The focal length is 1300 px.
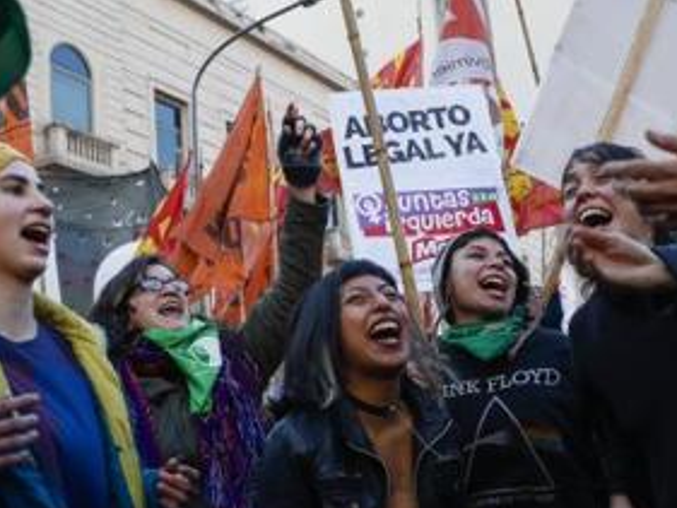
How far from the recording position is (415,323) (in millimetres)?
4619

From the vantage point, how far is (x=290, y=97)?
29.5 m

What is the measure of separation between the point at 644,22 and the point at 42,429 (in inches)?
138

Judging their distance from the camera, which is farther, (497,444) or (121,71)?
(121,71)

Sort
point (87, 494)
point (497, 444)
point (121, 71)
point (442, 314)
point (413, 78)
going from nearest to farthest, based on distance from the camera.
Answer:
1. point (87, 494)
2. point (497, 444)
3. point (442, 314)
4. point (413, 78)
5. point (121, 71)

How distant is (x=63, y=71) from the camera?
927 inches

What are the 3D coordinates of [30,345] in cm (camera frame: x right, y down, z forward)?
(-75, 22, 322)

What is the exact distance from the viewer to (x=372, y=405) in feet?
13.8

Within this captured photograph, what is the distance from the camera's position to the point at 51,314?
338 centimetres

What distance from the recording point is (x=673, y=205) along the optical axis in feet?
6.55

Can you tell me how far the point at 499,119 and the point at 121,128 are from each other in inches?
579

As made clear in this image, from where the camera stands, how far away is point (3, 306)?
3230 millimetres

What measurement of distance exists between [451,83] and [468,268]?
4.88m

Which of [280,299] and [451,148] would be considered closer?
[280,299]

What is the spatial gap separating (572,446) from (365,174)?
453 cm

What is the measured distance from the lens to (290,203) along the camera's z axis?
4.99 meters

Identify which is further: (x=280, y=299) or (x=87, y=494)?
(x=280, y=299)

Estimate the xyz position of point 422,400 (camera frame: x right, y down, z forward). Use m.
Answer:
(0.28, 0.48, 4.22)

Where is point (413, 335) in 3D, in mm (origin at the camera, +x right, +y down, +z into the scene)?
(257, 282, 4443)

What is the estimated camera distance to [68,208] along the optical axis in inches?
423

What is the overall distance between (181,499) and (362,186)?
5.11 m

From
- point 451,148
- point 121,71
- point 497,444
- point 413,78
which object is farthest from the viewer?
point 121,71

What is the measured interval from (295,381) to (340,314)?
1.06 feet
